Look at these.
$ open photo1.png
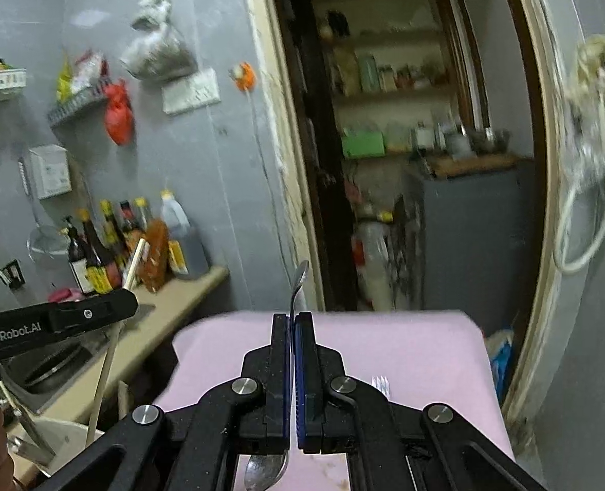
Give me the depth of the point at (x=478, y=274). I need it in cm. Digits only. 110.9
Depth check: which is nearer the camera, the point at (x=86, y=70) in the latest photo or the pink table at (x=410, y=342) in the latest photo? pink table at (x=410, y=342) in the latest photo
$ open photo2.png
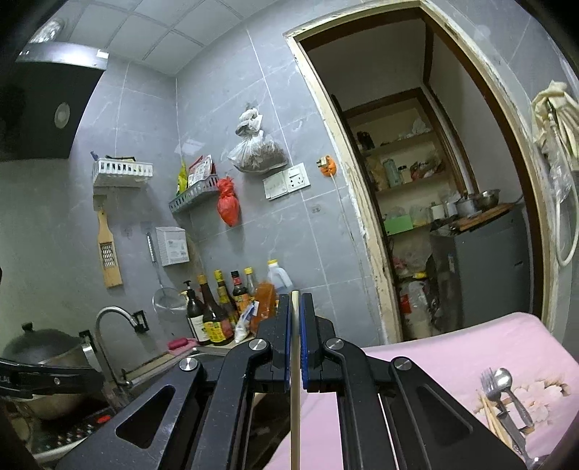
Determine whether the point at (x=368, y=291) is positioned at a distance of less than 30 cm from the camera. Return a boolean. False
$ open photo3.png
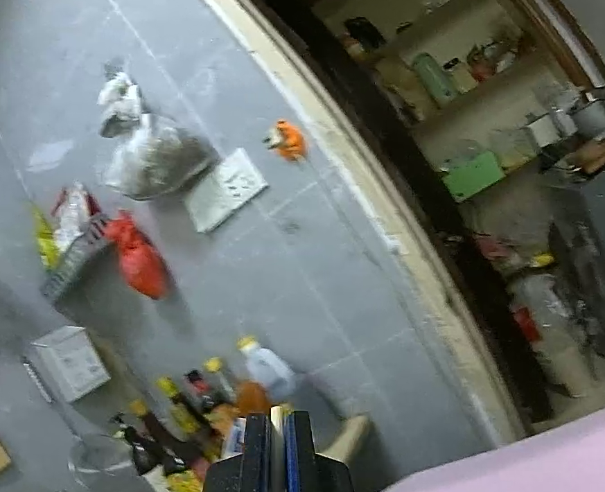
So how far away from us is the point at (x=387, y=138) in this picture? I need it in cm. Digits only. 152.3
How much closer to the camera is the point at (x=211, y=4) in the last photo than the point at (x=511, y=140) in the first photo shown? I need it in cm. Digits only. 42.6
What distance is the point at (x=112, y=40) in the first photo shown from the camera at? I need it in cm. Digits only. 71.9
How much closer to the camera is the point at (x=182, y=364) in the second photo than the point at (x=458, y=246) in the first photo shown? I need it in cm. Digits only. 102.0
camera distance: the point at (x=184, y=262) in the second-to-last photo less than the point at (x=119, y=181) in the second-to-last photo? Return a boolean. False
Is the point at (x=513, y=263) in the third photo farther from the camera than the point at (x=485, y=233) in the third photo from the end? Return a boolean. True
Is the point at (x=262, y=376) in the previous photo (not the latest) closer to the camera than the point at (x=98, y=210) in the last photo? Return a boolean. True
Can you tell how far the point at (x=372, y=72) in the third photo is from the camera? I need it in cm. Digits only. 185.6
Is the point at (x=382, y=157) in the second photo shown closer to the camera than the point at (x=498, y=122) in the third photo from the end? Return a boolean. False
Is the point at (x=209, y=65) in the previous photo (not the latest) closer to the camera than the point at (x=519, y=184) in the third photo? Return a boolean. True
